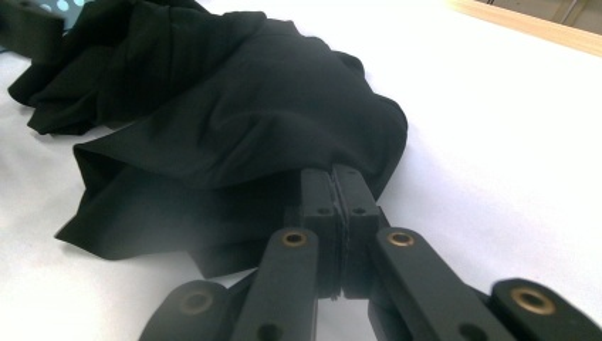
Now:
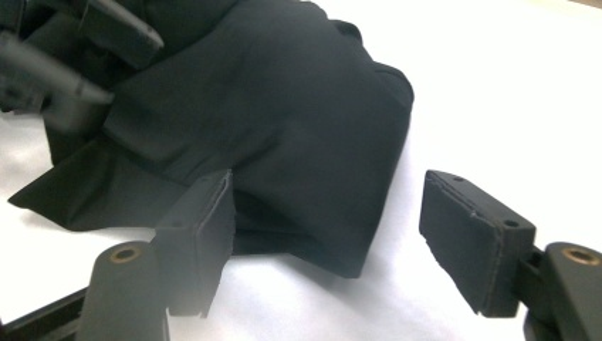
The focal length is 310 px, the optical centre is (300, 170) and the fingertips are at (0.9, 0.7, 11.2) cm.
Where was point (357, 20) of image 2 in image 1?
[357, 53]
